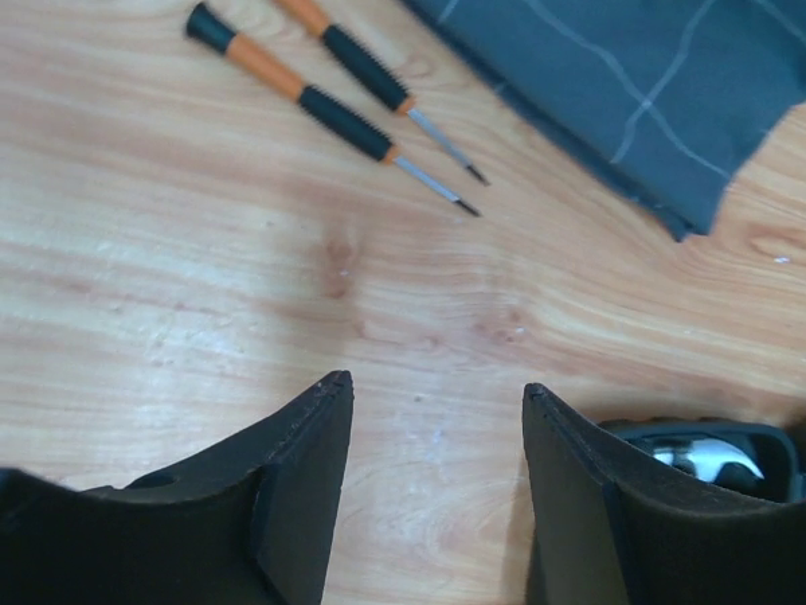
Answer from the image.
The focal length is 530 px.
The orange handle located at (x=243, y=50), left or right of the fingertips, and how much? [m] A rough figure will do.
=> 0.08 m left.
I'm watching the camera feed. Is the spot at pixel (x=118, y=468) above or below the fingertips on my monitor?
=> Below.
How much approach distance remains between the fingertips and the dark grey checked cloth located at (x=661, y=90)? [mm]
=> Roughly 164 mm.
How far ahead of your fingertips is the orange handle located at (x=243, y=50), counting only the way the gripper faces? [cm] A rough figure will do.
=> Roughly 13 cm.
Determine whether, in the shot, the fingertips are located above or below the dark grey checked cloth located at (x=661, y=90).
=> Below.
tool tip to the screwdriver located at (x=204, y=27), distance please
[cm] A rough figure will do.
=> Roughly 17 cm.
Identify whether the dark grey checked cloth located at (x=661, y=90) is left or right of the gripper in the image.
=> Right.
